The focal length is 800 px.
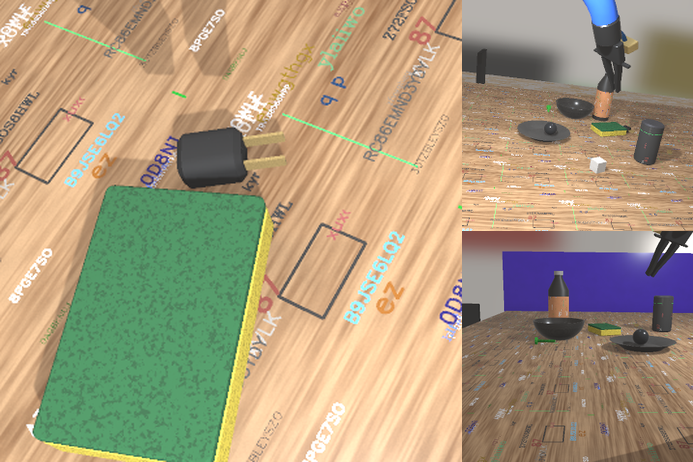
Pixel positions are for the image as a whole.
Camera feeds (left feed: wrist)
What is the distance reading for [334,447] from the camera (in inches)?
12.01

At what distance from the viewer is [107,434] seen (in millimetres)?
302

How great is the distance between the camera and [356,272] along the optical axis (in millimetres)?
335

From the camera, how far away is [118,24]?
1.405 feet

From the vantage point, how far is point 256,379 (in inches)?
12.76

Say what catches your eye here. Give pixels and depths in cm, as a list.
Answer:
- sponge [159, 330]: 31.6 cm
- charger [221, 156]: 35.1 cm

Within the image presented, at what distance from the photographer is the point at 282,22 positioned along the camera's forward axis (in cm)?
40.4

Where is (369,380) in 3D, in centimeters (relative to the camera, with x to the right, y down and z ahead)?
(5.4, 5.9, 31.3)

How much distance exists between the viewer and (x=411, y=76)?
1.220 ft

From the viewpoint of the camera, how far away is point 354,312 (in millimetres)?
327

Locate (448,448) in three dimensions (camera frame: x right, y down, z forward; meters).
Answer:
(0.081, 0.081, 0.295)
